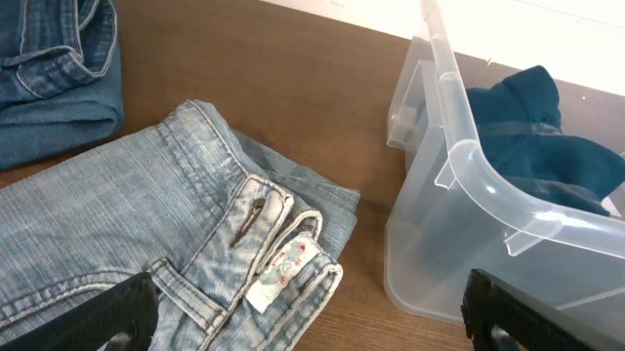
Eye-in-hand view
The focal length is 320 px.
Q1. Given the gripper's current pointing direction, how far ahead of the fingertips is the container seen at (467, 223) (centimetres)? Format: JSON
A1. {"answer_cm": 5}

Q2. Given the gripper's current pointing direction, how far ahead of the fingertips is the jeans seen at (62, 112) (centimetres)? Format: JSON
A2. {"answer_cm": 16}

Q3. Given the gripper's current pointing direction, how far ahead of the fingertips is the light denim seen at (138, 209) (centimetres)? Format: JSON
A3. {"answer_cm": 9}

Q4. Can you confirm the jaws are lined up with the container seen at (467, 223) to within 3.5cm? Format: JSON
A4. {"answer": false}

